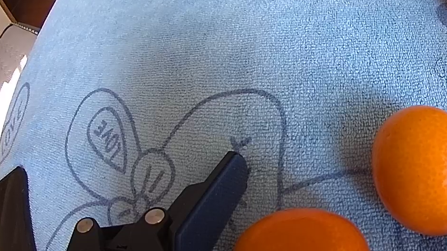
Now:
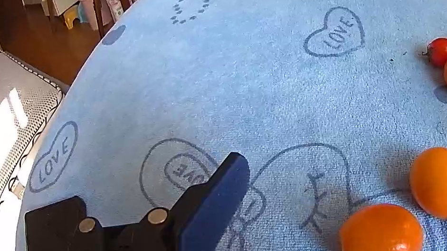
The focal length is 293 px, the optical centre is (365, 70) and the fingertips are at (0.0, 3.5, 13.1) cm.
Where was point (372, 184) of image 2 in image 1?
[318, 158]
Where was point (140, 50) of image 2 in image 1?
out of view
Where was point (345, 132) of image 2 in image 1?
[291, 71]
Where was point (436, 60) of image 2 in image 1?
out of view
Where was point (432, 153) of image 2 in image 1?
[413, 118]
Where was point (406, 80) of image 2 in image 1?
out of view
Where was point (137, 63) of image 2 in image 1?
[88, 2]
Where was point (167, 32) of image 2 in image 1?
out of view
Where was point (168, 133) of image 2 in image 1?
[97, 82]
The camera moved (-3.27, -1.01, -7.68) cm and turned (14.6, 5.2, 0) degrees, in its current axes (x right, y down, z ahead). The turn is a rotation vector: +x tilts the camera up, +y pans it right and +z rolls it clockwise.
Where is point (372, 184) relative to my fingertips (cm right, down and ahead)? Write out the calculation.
Same point in image 1: (318, 158)
Lens distortion: small
Without the rotation = (318, 158) rotated by (-14.6, -5.2, 0) degrees = (283, 251)
Shift in x = 283 - 372 = -89 px
Pixels from centre = 283 - 365 = -82 px
Depth = (focal length · move right - pixels from centre · move ahead) / shift = (293 · (-3.27) - (-82) · (-7.68)) / (-89) = (-958.11 - 629.76) / (-89) = -1587.87 / (-89) = 17.8 cm
Right of the camera ≈ 0.4 cm
Down from the camera ≈ 7.4 cm
From the fingertips = (right, down, depth) - fingertips = (0.4, 7.4, 17.8) - (0.0, 3.5, 13.1) = (0.4, 3.9, 4.7) cm
Between the fingers? no
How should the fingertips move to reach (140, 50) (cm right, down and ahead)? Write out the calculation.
Same point in image 1: out of view, so can't triangulate
Depth ≈ 24.2 cm
Right of the camera ≈ -23.8 cm
Down from the camera ≈ -2.1 cm
From the fingertips = (right, down, depth) - fingertips = (-23.8, -2.1, 24.2) - (0.0, 3.5, 13.1) = (-23.8, -5.6, 11.1) cm
Between the fingers? no
